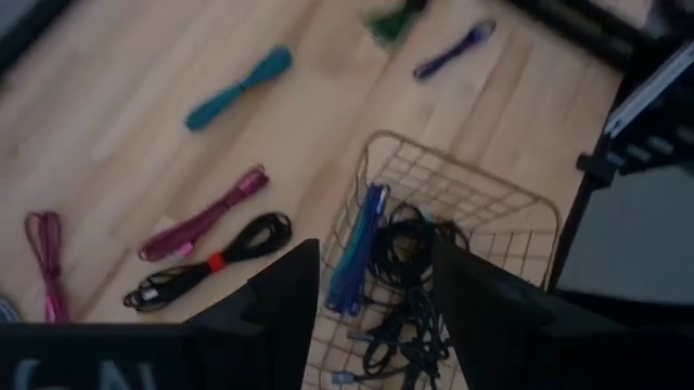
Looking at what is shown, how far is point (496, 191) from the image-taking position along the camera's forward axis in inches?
19.38

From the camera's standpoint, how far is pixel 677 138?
0.605 meters

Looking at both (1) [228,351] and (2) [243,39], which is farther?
(2) [243,39]

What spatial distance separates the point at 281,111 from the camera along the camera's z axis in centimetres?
46.6

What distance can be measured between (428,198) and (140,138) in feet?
1.237

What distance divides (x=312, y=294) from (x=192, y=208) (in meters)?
0.381

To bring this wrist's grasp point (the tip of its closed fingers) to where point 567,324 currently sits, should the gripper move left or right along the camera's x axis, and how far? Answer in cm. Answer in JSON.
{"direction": "right", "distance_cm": 2.7}

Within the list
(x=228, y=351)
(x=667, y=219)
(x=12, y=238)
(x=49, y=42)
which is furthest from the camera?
(x=667, y=219)

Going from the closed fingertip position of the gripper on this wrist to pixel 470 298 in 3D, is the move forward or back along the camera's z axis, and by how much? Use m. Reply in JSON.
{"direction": "back", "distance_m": 0.029}

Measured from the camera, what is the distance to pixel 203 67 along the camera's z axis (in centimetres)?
46.2

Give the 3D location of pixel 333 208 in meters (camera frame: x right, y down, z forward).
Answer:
(-0.021, 0.013, 0.452)

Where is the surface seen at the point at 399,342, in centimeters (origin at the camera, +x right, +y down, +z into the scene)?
(5.6, 16.2, 39.2)

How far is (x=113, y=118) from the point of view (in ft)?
1.421

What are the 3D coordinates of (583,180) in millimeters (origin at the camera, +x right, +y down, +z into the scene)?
(349, -27, 518)

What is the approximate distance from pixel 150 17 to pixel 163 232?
0.290m

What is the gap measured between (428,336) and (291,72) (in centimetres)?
38.6

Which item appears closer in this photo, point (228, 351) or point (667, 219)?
point (228, 351)

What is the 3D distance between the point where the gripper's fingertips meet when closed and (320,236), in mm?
339

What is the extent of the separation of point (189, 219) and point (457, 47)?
1.450ft

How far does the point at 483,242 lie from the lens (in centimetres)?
47.5

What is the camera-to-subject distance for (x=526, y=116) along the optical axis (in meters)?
0.522

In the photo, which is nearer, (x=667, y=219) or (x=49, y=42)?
(x=49, y=42)

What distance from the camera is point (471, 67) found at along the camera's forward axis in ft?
1.713

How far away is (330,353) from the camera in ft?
1.379

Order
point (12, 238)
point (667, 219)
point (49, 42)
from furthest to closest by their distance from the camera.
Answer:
point (667, 219) → point (49, 42) → point (12, 238)

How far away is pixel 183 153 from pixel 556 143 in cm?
52.5

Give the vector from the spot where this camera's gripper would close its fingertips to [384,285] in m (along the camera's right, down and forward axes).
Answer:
(0.033, 0.090, 0.330)
